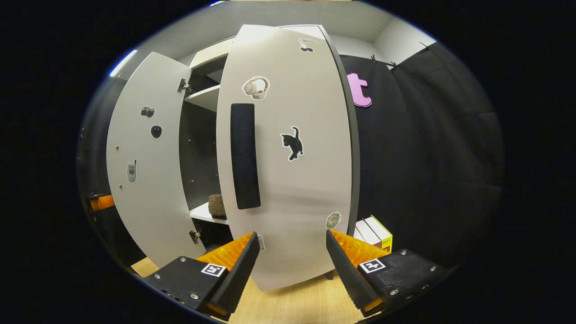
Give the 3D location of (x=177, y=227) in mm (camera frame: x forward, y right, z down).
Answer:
(335, -377, 237)

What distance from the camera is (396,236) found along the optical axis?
75.0cm

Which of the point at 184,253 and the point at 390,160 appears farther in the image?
the point at 390,160

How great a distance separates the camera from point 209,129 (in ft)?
1.93

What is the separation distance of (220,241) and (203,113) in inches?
25.81

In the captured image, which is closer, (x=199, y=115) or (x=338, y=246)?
(x=338, y=246)

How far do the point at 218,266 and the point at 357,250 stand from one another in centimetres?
11.1

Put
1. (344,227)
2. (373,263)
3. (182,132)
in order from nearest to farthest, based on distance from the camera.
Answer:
1. (373,263)
2. (344,227)
3. (182,132)

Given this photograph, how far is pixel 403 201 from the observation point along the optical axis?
2.470 feet

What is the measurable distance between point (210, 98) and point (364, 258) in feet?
2.09

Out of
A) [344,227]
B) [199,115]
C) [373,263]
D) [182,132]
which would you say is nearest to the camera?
[373,263]

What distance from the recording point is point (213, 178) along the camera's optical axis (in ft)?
2.00

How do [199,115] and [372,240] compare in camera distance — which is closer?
[372,240]

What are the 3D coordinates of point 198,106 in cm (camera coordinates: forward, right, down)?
(49.2, -39.2, -29.3)

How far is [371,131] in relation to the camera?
804 mm

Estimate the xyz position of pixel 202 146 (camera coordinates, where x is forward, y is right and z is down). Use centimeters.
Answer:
(54.0, -37.3, -9.4)

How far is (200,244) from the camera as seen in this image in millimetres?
415

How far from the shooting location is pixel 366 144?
81.7 centimetres

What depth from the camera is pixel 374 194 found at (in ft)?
2.66

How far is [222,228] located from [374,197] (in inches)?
36.52

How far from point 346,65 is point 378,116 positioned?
1.759 feet

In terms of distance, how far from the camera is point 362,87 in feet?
2.61

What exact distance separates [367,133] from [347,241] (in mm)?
889
